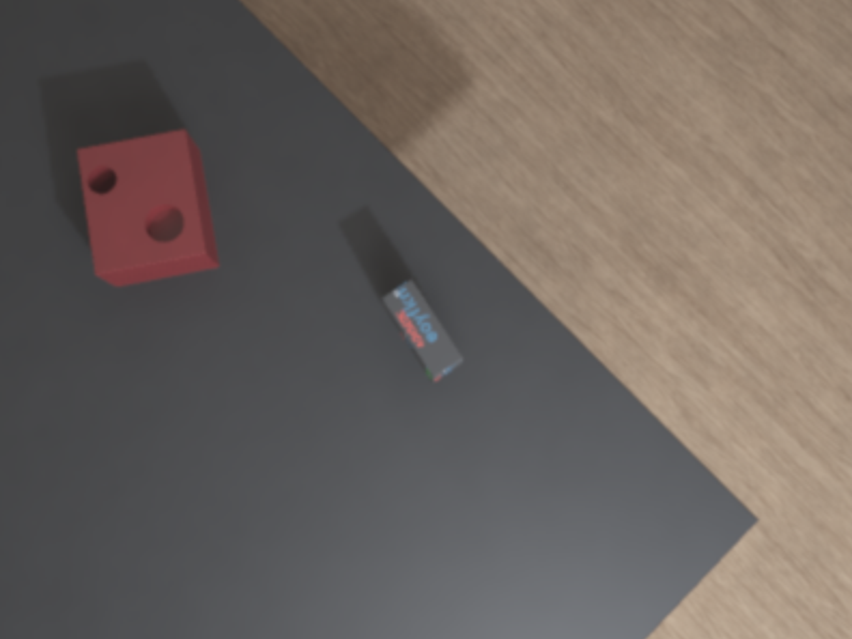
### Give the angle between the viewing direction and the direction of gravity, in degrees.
8

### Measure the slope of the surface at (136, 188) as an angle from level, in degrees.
0

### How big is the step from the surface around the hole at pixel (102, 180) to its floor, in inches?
1.4

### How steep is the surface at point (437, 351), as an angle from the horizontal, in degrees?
0

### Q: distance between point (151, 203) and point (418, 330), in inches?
10.6

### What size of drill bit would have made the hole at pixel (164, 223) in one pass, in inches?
1.4

